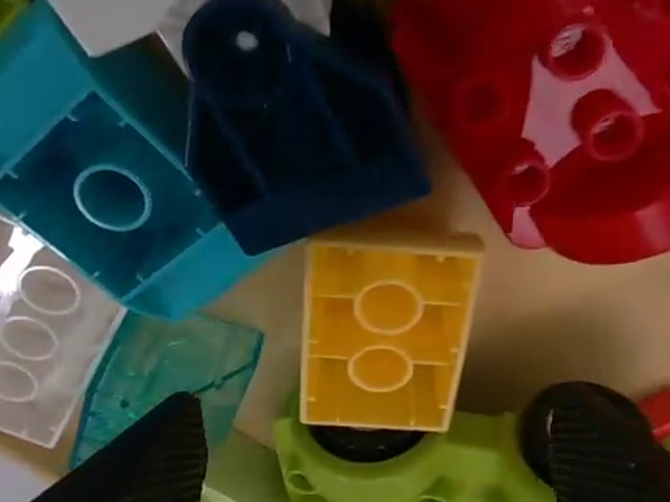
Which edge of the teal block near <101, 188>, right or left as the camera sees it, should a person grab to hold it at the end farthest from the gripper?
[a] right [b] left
b

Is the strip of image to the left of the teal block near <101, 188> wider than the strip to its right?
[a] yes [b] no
b

